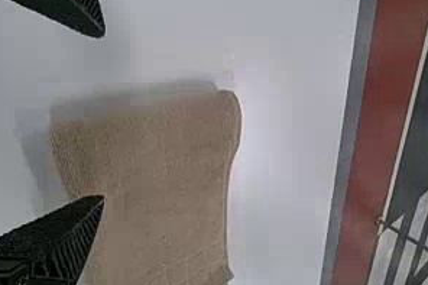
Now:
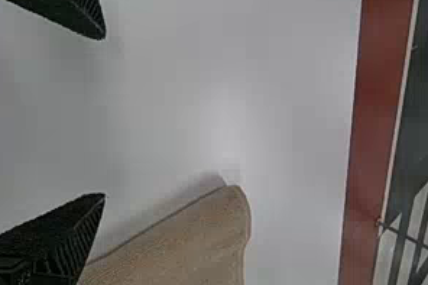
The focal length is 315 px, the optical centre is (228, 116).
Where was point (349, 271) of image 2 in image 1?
[345, 265]
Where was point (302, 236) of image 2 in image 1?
[287, 200]
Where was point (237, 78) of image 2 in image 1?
[221, 12]
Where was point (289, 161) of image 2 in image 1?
[276, 115]
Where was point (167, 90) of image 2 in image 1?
[141, 9]
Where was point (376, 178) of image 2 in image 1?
[380, 175]
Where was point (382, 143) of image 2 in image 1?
[389, 140]
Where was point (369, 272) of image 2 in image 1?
[365, 269]
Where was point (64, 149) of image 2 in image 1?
[25, 50]
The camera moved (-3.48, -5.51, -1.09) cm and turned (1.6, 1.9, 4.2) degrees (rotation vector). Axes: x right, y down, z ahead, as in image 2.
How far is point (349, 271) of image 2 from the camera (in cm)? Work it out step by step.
Same point in image 1: (345, 265)
Lens distortion: small
With the camera's turn undone = (345, 265) rotated by (-1.6, -1.9, -4.2) degrees = (346, 265)
Parallax in y = 265 − 271 = -6 px, too small to triangulate
Depth by eye ≈ 314.4 cm
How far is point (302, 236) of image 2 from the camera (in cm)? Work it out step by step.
Same point in image 1: (287, 200)
Lens distortion: small
With the camera's turn undone = (287, 200) rotated by (-1.6, -1.9, -4.2) degrees = (283, 205)
Parallax in y = 205 − 236 = -31 px
Pixels from centre = 205 − 116 = 89 px
Depth = (focal length × move down − pixels from centre × move ahead) / parallax = (315 × (-5.51) − 89 × (-1.09)) / (-31) = (-1735.65 − (-97.01)) / (-31) = -1638.64 / (-31) = 52.9 cm
